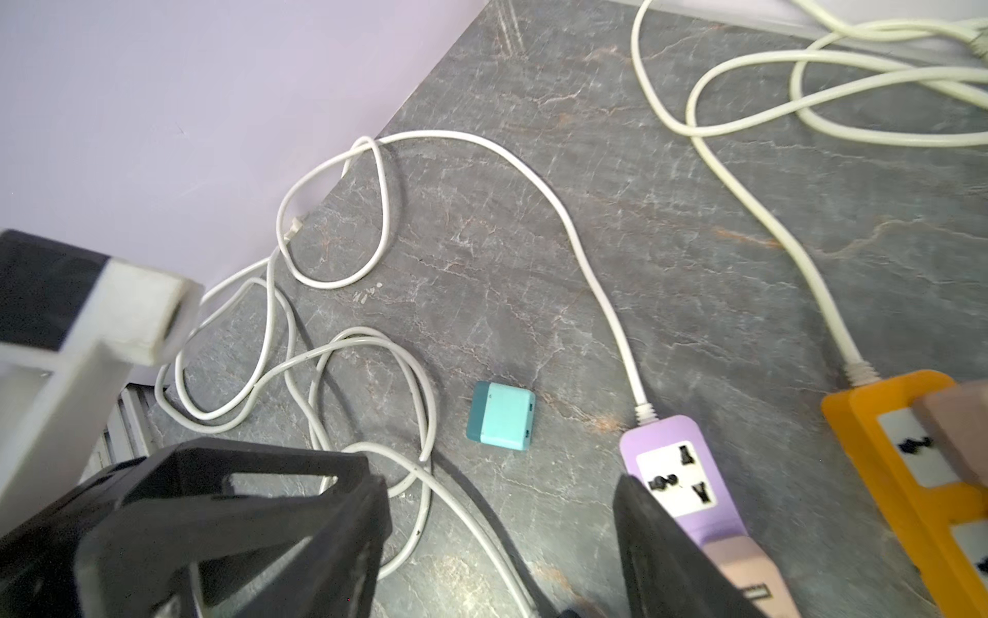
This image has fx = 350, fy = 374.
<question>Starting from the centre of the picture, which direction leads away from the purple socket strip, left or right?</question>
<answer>Left</answer>
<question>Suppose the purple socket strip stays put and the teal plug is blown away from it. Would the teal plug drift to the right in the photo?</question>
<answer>No</answer>
